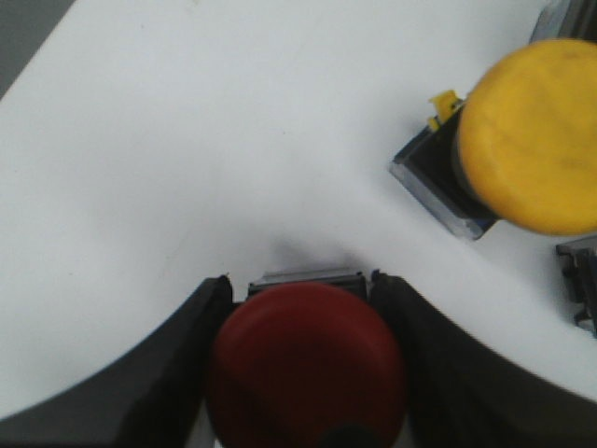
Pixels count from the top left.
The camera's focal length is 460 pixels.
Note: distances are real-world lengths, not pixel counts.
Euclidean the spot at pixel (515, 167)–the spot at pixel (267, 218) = 93mm.
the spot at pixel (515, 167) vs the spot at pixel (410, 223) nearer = The spot at pixel (515, 167).
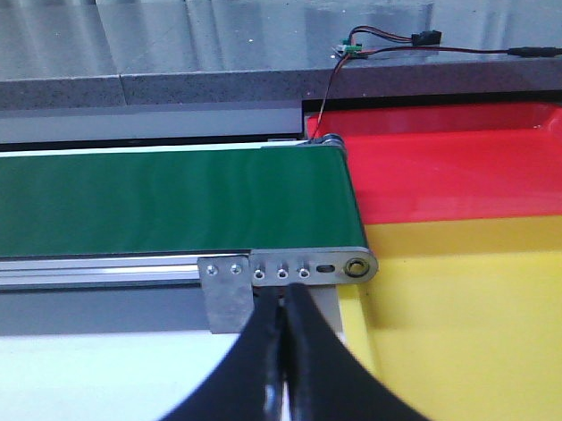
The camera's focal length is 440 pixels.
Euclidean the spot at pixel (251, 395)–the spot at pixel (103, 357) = 285mm.
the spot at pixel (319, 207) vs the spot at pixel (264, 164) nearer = The spot at pixel (319, 207).
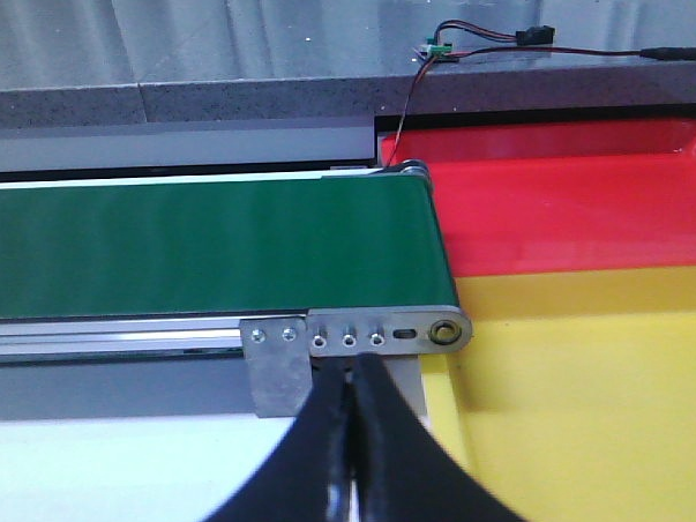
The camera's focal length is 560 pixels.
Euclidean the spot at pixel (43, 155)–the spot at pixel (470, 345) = 505mm.
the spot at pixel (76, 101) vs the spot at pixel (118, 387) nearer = The spot at pixel (118, 387).
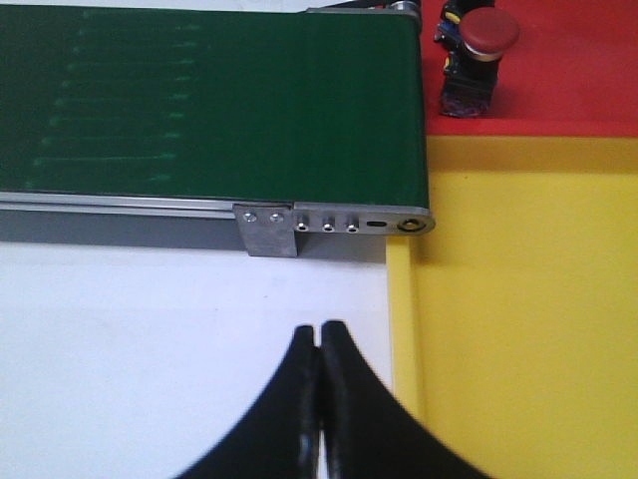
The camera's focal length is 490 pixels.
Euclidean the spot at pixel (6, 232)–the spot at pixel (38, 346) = 96mm.
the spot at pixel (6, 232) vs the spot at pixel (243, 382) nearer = The spot at pixel (243, 382).
